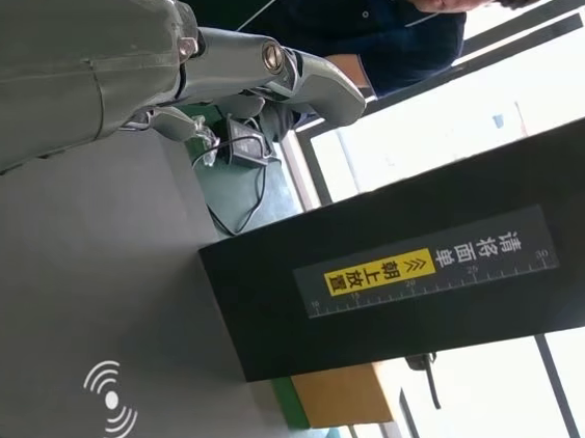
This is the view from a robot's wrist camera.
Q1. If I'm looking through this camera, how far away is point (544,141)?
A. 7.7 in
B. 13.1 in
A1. B

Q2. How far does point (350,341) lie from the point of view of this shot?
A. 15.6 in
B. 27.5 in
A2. A

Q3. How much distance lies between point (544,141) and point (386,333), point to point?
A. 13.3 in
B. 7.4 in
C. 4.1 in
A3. B

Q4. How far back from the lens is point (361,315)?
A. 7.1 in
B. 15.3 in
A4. B

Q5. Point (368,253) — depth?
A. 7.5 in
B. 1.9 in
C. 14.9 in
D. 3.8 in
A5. C

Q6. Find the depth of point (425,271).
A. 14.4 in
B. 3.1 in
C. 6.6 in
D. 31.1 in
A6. A

